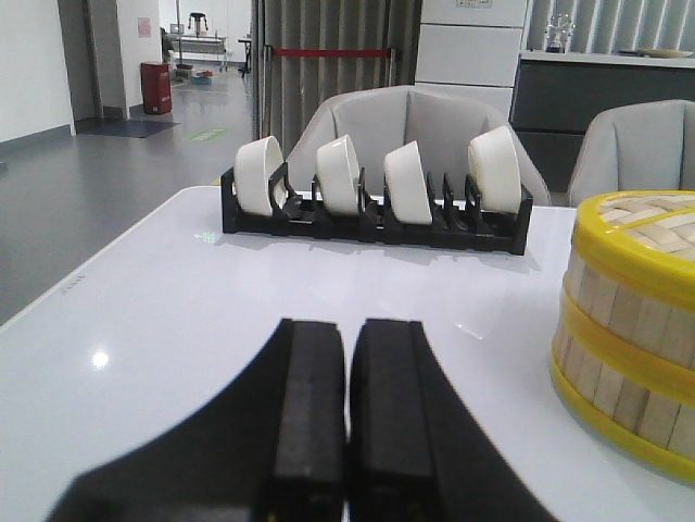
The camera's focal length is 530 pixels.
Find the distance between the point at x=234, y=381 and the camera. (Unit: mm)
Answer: 90 millimeters
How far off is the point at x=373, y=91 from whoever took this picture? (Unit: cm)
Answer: 106 centimeters
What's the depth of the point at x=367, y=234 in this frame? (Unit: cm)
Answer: 70 centimeters
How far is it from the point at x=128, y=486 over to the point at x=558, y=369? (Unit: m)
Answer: 0.42 meters
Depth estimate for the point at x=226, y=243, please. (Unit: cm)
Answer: 69 centimeters
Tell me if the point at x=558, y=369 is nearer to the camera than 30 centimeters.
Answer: No
